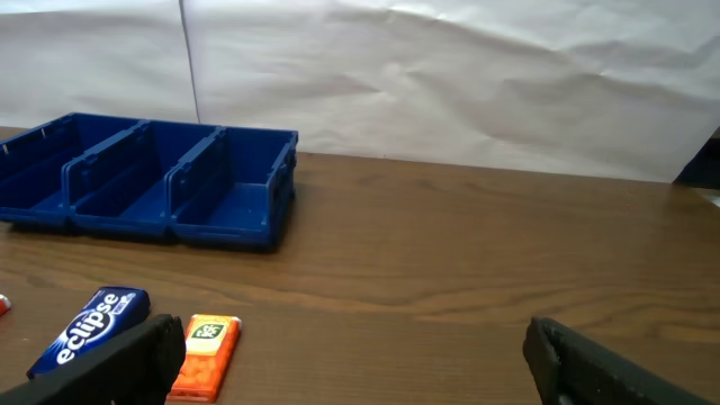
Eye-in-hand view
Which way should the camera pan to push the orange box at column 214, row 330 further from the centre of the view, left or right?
Right.
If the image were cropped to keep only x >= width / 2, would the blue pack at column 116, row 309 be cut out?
Yes.
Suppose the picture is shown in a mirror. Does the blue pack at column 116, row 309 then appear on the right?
Yes.
